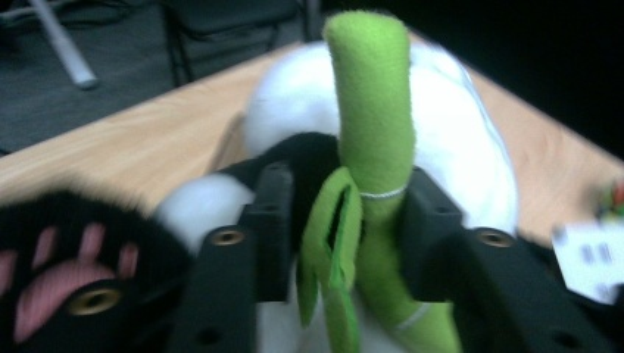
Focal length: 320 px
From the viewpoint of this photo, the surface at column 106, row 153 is 35.3 cm away.
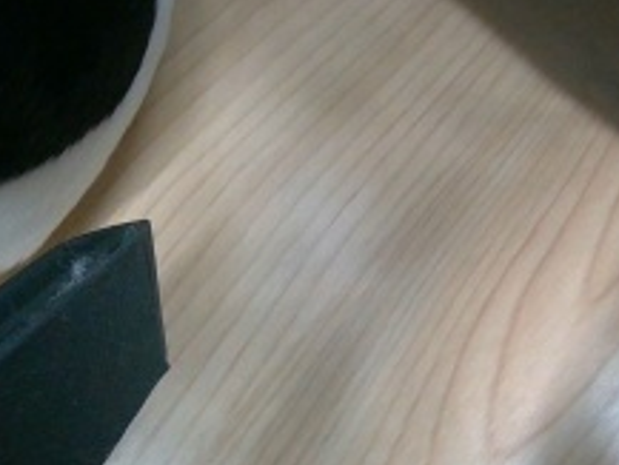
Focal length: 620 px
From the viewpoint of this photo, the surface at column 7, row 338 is 6.3 cm away.
